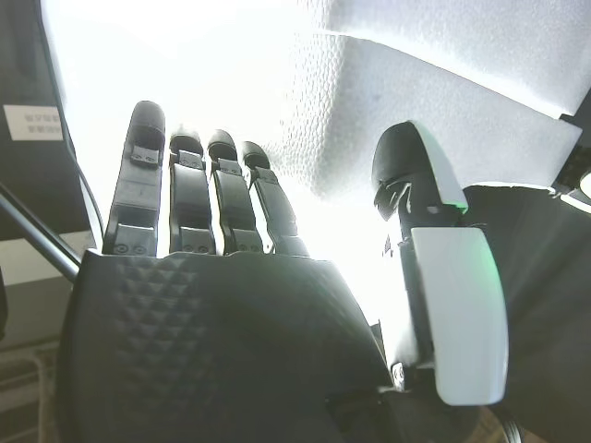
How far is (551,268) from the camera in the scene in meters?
0.805

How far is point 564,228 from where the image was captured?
2.503 feet

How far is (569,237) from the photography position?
76.3cm

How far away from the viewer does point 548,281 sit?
32.34 inches

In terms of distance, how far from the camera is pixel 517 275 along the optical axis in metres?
0.855

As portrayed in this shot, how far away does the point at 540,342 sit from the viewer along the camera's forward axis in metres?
0.883

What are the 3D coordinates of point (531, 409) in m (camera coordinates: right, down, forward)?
(0.714, 0.524, 0.940)

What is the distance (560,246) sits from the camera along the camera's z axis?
2.559 ft

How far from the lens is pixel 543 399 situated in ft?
2.995

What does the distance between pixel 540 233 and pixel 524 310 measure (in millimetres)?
240

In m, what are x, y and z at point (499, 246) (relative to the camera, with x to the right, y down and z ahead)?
(0.544, 0.010, 0.854)

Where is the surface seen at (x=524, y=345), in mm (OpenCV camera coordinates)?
(664, 310, 913)

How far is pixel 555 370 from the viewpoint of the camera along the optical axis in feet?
2.878
